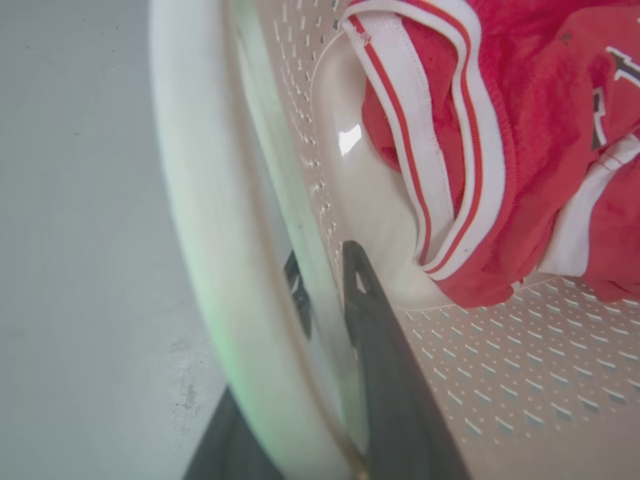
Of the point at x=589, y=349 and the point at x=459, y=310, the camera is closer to the point at x=589, y=349.
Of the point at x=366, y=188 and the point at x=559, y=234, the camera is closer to the point at x=559, y=234.
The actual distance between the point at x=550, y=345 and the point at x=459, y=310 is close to 6.1 cm.
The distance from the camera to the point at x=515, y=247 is 19.0 cm.
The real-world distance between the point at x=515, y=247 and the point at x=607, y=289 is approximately 6.4 cm.
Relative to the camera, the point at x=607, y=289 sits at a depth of 18.6 cm.
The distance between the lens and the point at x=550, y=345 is 18.3 cm.
